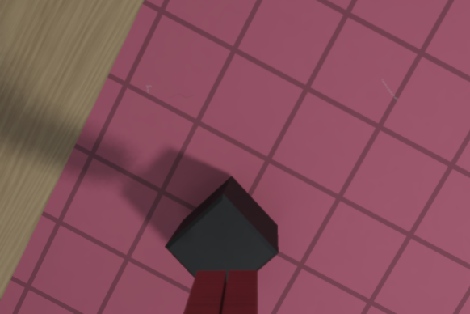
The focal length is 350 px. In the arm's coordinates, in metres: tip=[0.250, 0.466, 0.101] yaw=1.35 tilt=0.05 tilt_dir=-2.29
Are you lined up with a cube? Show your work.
Cube: at (225, 233)
Where the gripper would land: (236, 251)
Error right in the picture ≈ -0.005 m
Error up in the picture ≈ 0.007 m
Picture right, in the arm's axes = (cos(yaw), sin(yaw)) = (cos(1.35), sin(1.35)) = (0.219, 0.976)
Picture up, in the arm's axes = (-sin(yaw), cos(yaw)) = (-0.976, 0.219)
Move = error right · picture right + error up · picture up = -0.005 · (0.219, 0.976) + 0.007 · (-0.976, 0.219) = (-0.008, -0.003) m
Target = tip + move = (0.250, 0.466) + (-0.008, -0.003) = (0.242, 0.463) m
Distance to move = √((-0.008)² + (-0.003)²) = 0.009 m
Lined up (within 0.02 m)? 0.009 < 0.02, so yes
